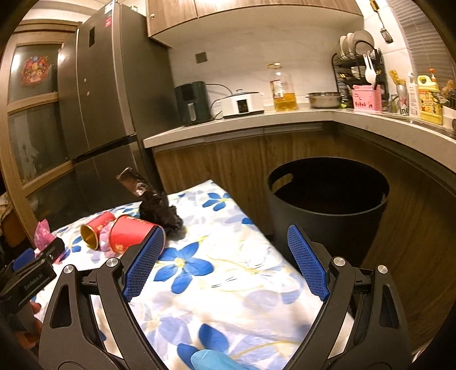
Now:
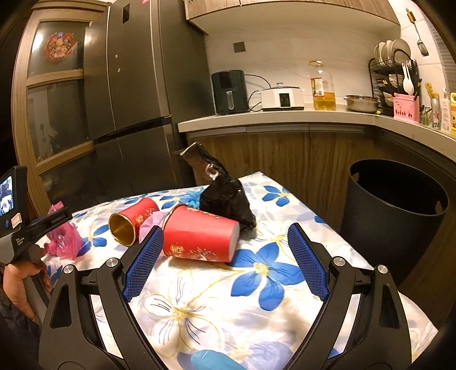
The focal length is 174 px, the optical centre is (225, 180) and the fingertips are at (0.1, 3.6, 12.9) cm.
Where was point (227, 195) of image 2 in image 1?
[154, 205]
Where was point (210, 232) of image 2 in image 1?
[139, 234]
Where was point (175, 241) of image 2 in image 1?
[117, 241]
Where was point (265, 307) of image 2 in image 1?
[175, 290]
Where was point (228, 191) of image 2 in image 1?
[153, 202]
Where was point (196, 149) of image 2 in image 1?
[127, 173]
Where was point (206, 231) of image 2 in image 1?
[137, 233]
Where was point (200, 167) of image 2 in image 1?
[132, 186]
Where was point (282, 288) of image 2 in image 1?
[191, 277]
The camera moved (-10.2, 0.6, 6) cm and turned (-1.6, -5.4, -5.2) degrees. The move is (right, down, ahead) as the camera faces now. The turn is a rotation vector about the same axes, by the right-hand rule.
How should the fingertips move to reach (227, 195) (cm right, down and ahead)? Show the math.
Same point in image 1: (154, 205)
Lens distortion: too large to triangulate
Estimated depth ≈ 22.7 cm
Right of the camera = (x - centre x) · depth / focal length = (227 - 225) · 22.7 / 174 = 0.3 cm
Down from the camera = (y - centre y) · depth / focal length = (195 - 180) · 22.7 / 174 = 2.0 cm
From the fingertips = (right, down, depth) - fingertips = (0.3, 2.0, 22.7) - (0.1, 3.6, 12.9) = (0.2, -1.6, 9.8) cm
If I closed now, would that point be between the fingertips? no
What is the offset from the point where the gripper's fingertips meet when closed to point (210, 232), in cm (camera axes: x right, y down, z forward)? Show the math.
Same point in image 1: (139, 234)
Lens distortion: too large to triangulate
Estimated depth ≈ 18.5 cm
Right of the camera ≈ -1.7 cm
Down from the camera ≈ 5.7 cm
From the fingertips = (right, down, depth) - fingertips = (-1.7, 5.7, 18.5) - (0.1, 3.6, 12.9) = (-1.8, 2.1, 5.6) cm
If I closed now, would that point be between the fingertips? no
